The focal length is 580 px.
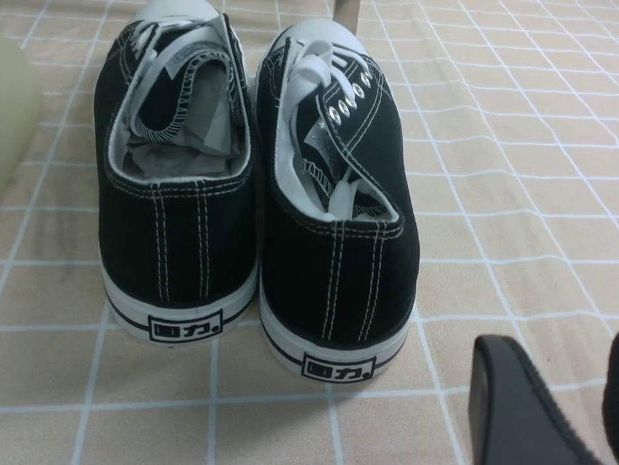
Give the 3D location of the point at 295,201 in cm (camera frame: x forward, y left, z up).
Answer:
(22.0, 0.5, 1.2)

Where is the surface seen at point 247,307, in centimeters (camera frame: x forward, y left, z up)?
(27.9, 2.9, -3.6)

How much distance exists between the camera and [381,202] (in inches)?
9.21

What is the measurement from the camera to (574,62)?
0.524 m

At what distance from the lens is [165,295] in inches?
9.42

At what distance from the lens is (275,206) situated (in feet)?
0.748

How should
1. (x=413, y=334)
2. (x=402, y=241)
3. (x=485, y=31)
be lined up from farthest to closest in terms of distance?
(x=485, y=31) > (x=413, y=334) > (x=402, y=241)

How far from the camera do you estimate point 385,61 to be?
49.2 cm

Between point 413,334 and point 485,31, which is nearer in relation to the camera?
point 413,334

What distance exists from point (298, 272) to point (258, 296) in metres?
0.066

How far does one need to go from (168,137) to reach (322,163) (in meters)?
0.084

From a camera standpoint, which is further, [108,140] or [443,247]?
[443,247]

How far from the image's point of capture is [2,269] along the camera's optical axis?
0.947 ft

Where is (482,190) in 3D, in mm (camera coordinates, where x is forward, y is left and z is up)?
(371, -110, 26)

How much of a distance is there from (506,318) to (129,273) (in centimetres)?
18.3

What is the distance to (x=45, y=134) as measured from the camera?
373mm

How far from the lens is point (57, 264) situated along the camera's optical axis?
0.295 m

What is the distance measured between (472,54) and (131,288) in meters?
0.395

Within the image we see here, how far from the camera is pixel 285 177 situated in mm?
236

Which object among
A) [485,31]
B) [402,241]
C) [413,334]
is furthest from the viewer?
[485,31]

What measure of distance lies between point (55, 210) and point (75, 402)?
12.3cm

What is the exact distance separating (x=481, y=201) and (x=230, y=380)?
196 millimetres
